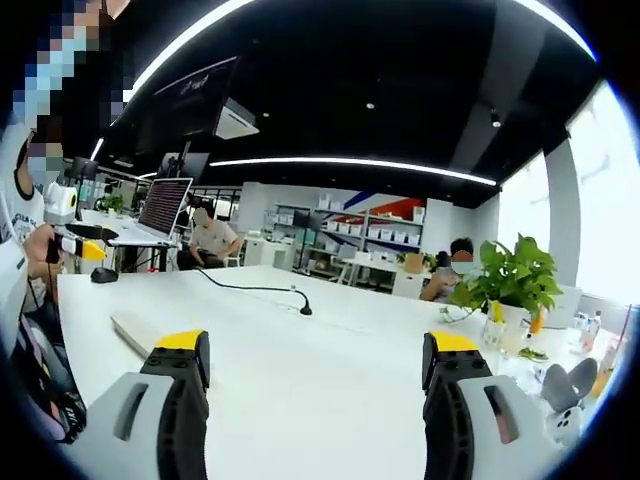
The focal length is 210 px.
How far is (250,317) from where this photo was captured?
0.489m

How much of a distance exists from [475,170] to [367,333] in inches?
157.62

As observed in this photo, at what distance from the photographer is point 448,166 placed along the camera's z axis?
317.1 centimetres

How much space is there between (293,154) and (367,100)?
2125 millimetres

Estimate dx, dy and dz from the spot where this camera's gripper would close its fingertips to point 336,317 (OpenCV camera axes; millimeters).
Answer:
(47, 180, 483)

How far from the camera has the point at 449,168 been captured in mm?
3158

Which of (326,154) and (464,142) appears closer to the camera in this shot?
(464,142)

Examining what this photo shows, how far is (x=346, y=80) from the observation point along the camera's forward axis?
6.152 ft

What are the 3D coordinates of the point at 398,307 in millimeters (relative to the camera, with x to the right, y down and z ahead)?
(344, 286, 817)

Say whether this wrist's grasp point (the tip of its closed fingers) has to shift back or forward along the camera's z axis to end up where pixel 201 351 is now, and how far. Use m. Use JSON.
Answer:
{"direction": "back", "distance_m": 0.039}

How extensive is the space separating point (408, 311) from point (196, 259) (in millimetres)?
2060

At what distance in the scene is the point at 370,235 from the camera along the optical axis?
4.737 m

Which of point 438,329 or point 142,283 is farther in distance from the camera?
point 438,329

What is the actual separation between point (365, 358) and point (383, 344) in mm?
96

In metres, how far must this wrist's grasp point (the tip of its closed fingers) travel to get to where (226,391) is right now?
0.216

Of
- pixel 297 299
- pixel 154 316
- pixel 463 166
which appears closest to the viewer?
pixel 154 316

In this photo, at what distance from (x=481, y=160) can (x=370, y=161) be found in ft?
6.774

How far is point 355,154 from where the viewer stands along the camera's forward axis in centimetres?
369.7

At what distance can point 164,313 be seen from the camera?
35.8cm

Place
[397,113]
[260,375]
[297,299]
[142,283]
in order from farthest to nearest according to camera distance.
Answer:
[397,113] > [297,299] > [142,283] > [260,375]

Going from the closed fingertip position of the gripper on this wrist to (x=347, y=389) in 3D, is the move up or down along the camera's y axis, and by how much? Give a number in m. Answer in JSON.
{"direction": "down", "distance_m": 0.179}

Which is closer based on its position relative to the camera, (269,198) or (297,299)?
(297,299)

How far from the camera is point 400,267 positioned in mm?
2779

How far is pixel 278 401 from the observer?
219 millimetres

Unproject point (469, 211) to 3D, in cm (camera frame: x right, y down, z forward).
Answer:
(355.6, -66.7, 397.2)

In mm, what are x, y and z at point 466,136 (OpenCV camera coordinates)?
(2138, -1485, 2194)

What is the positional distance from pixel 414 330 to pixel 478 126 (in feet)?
9.434
